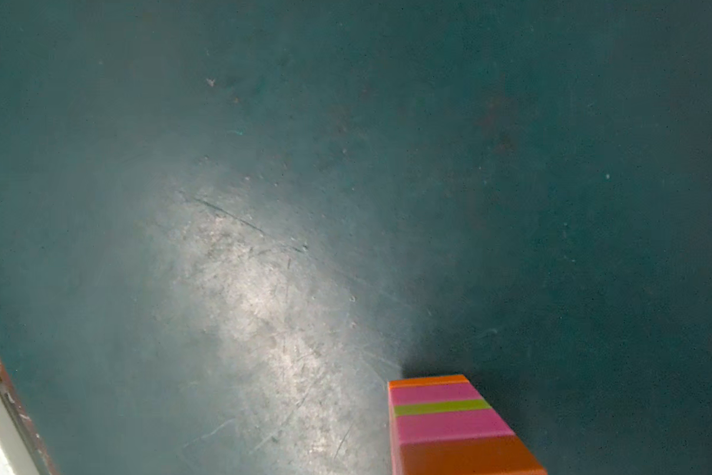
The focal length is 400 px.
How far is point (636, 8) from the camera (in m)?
0.152
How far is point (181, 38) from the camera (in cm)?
17.9
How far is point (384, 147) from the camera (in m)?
0.168
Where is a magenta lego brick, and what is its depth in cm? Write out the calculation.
Location: (460, 424)
Endpoints: (397, 430), (503, 421)
Apparent span = sqrt((503 - 397)**2 + (430 - 421)**2) = 106 px
True span ~ 3.2 cm
Depth = focal length * true span / apparent span = 400 * 3.2 / 106 = 12.1 cm
